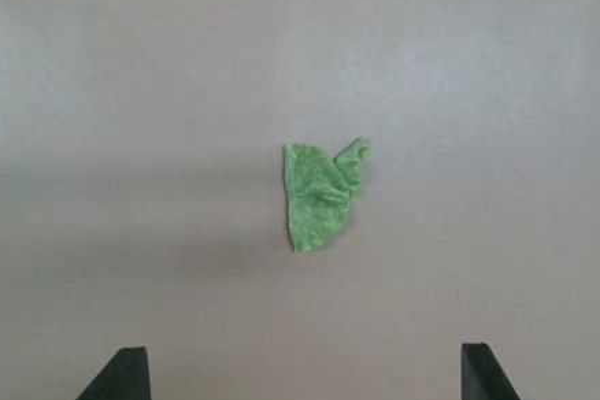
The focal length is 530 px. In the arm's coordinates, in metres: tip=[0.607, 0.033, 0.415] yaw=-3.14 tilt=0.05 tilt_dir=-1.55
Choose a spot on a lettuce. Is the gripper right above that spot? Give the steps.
Lettuce: at (322, 195)
Going straight down, the gripper lands at: (328, 191)
Gap right in the picture ≈ -0.006 m
Gap up in the picture ≈ -0.004 m
Picture right, in the arm's axes = (cos(yaw), sin(yaw)) = (cos(-3.14), sin(-3.14)) = (-1.000, -0.002)
Picture up, in the arm's axes = (-sin(yaw), cos(yaw)) = (0.002, -1.000)
Move = gap right × picture right + gap up × picture up = -0.006 × (-1.000, -0.002) + (-0.004) × (0.002, -1.000) = (0.006, 0.004) m
Goal = tip + move = (0.607, 0.033) + (0.006, 0.004) = (0.613, 0.037) m
Length of the move = √(0.006² + 0.004²) = 0.007 m
Lined up (within 0.02 m)? 0.007 < 0.02, so yes
